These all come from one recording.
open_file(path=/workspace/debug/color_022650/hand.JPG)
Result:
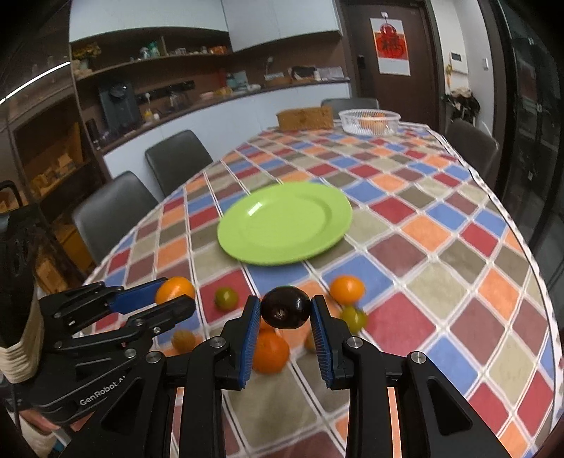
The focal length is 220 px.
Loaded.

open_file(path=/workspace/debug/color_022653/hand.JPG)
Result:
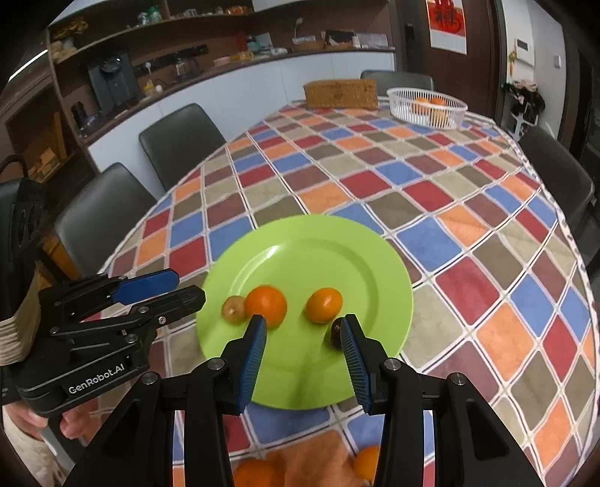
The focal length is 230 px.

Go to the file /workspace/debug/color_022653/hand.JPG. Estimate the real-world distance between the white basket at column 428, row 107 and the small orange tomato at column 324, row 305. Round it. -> Approx. 0.61 m.
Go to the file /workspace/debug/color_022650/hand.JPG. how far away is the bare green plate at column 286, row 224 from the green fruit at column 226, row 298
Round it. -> Approx. 0.16 m.
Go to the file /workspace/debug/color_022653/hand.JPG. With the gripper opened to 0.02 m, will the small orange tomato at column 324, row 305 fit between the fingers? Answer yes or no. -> No.
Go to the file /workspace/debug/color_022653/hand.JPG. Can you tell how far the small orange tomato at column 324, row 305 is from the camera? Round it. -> Approx. 0.20 m.
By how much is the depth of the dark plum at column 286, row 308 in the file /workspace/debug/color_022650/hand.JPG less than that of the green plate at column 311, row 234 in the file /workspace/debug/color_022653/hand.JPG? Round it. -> 0.17 m.
